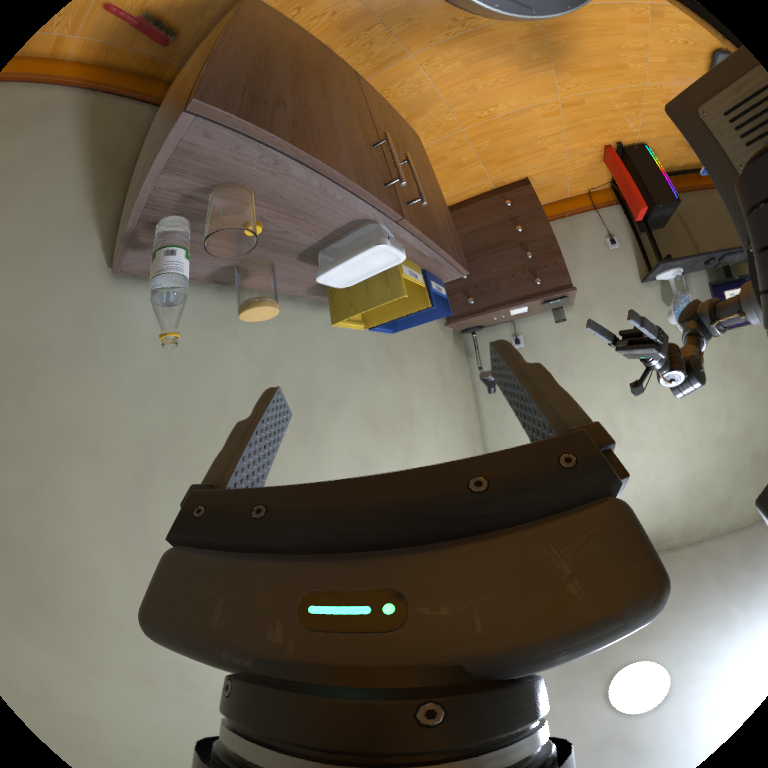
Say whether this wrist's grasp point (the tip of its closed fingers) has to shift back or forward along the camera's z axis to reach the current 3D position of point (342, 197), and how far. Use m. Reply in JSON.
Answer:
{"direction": "forward", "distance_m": 0.280}

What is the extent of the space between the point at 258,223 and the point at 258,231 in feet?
0.057

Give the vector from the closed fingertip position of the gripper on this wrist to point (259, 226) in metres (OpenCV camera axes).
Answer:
(-0.216, -0.272, 0.285)

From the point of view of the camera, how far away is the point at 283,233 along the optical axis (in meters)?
0.498

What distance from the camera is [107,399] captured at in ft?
1.249

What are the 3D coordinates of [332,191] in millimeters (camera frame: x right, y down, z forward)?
(-84, -313, 411)

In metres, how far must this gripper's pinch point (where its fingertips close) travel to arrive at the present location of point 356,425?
0.834

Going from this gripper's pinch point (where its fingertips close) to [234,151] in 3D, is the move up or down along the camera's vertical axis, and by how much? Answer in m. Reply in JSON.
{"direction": "up", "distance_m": 0.296}

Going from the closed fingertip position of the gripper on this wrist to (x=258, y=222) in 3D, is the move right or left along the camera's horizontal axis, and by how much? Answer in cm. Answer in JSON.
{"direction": "left", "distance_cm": 21.9}

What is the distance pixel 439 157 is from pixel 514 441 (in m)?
1.855

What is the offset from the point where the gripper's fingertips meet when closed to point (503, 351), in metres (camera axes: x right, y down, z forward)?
(0.055, -0.013, -0.023)

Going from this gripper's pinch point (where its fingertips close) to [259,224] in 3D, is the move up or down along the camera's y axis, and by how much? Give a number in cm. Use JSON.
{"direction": "up", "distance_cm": 27.6}

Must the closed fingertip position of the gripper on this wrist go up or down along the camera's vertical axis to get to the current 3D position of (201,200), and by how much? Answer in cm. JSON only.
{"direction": "up", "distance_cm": 27.6}

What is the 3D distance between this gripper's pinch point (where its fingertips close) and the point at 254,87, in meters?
0.452

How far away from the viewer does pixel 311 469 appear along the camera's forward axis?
775mm

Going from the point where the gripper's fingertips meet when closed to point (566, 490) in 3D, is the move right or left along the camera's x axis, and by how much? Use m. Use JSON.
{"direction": "right", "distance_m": 0.036}

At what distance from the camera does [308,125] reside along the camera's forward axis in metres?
0.326

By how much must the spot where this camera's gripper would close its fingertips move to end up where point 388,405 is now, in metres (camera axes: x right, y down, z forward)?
(0.017, 0.085, 0.997)

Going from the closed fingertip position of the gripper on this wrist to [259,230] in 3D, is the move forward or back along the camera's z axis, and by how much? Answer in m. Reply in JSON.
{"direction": "forward", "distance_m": 0.295}
